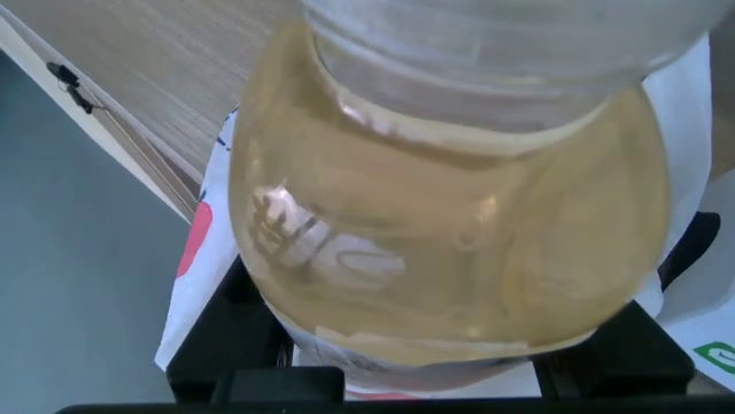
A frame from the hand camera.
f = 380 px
1. Is the point at (148,106) in front of the point at (92,378), as seen from the camera?
yes
2. Given 200 centimeters, is the point at (45,214) nearer the camera than that?
yes
3. From where this photo was taken, how far away is the point at (67,185)?
114 centimeters
4. What's the camera depth reading for the point at (113,181)?
115 centimeters
5. How far is the point at (45,214) to the point at (113,181)?
19 centimeters
6. What's the camera depth reading for the point at (48,217)?
108 centimeters
